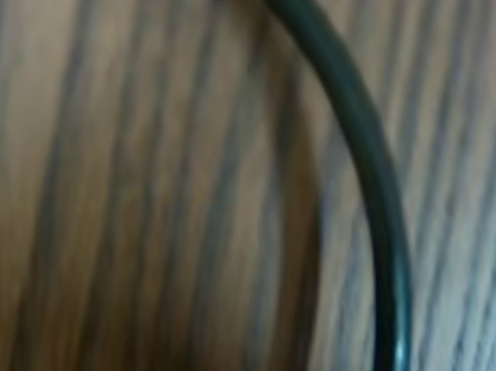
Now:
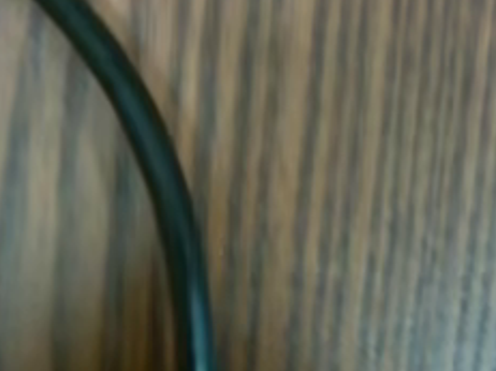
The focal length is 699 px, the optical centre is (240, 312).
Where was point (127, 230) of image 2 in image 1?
[321, 257]
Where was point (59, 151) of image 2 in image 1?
[264, 180]
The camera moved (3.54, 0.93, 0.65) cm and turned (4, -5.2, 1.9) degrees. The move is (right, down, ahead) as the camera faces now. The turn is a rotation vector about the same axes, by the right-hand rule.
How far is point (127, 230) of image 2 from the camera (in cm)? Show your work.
In image 1: (321, 257)
Lens distortion: small
Corrected for the turn = (321, 257) rotated by (-4, 5.2, -1.9) degrees = (385, 302)
Parallax in x = 385 - 127 = 258 px
Pixels from centre = 385 - 240 = 145 px
Depth = (focal length · move right - pixels from centre · move ahead) / parallax = (699 · 3.54 - 145 · 0.65) / 258 = (2474.46 - 94.25) / 258 = 2380.21 / 258 = 9.2 cm
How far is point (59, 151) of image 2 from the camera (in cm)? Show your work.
In image 1: (264, 180)
Lens distortion: small
Corrected for the turn = (264, 180) rotated by (-4, 5.2, -1.9) degrees = (324, 227)
Parallax in x = 324 - 59 = 265 px
Pixels from centre = 324 - 240 = 84 px
Depth = (focal length · move right - pixels from centre · move ahead) / parallax = (699 · 3.54 - 84 · 0.65) / 265 = (2474.46 - 54.6) / 265 = 2419.86 / 265 = 9.1 cm
